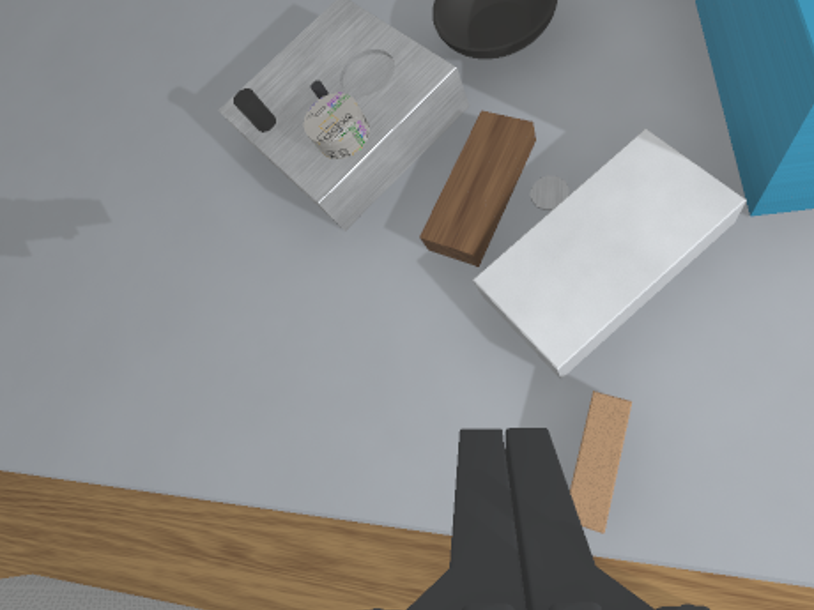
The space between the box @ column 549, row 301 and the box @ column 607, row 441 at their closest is 18mm.
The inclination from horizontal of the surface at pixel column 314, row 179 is 0 degrees.
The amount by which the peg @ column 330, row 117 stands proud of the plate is 18mm.
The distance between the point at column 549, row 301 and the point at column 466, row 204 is 82mm.
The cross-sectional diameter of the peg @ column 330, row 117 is 36mm.
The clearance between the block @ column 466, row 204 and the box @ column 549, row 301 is 15mm.
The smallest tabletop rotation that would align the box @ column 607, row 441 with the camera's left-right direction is 70 degrees.
